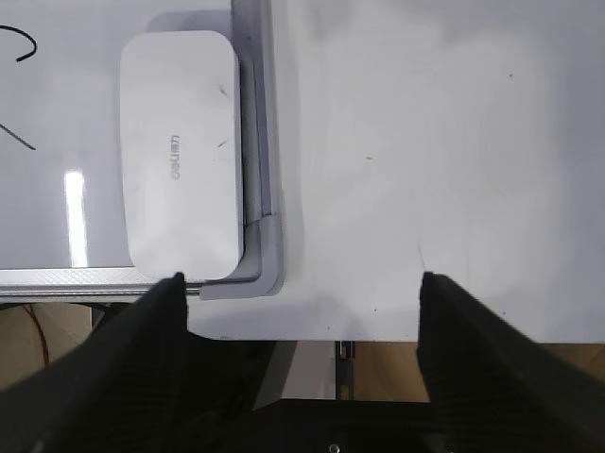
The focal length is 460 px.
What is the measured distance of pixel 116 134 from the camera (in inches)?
11.05

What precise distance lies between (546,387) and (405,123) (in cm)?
21.7

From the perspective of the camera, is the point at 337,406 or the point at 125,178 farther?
the point at 337,406

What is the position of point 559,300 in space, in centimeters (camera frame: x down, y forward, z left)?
(5.4, 27.4, -14.9)

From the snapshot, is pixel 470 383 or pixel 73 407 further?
pixel 470 383

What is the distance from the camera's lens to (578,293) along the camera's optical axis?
272 mm

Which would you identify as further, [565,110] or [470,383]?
[565,110]

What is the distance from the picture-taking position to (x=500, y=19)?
0.851 ft

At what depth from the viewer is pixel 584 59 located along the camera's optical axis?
0.257m

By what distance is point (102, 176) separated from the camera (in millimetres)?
284

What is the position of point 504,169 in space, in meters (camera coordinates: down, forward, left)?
(-0.023, 0.269, -0.115)

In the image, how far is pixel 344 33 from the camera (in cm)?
27.0

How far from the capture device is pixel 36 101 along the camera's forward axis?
0.284m

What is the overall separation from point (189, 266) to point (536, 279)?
200mm

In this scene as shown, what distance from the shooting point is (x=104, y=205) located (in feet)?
0.937

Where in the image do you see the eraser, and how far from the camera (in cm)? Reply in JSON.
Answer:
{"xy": [181, 156], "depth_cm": 24.3}

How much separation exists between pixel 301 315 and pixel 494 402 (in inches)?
8.57

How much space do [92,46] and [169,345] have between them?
0.234 metres
